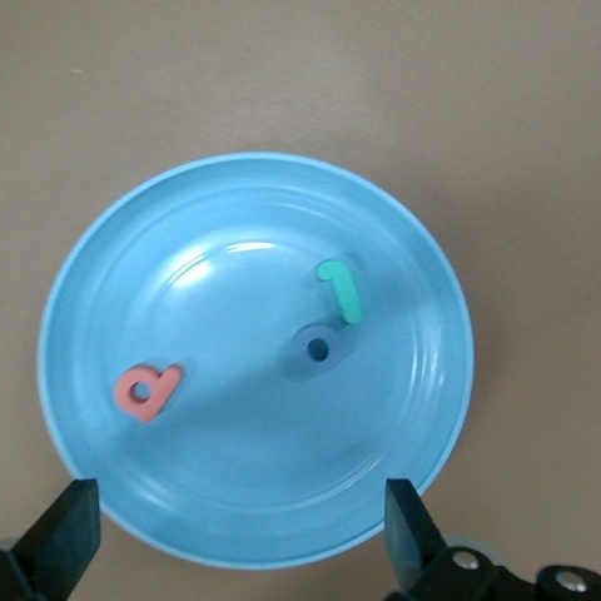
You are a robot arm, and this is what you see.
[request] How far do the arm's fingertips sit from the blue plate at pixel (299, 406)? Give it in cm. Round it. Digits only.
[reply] 8
